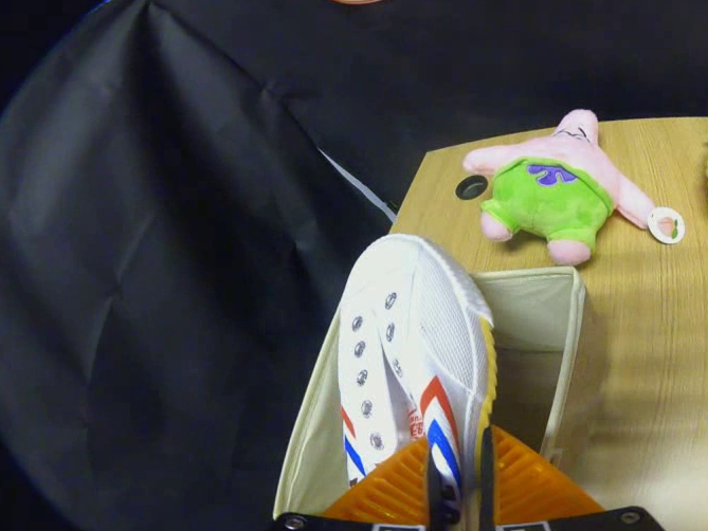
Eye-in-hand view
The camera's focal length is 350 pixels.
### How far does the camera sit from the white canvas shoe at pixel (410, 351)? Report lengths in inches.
~5.5 in

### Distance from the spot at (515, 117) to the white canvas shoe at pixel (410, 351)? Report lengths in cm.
~67.3 cm

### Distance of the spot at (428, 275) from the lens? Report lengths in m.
~0.153 m

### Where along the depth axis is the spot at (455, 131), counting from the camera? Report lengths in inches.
~28.2 in

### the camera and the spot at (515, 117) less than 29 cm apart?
no

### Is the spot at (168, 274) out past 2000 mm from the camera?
no

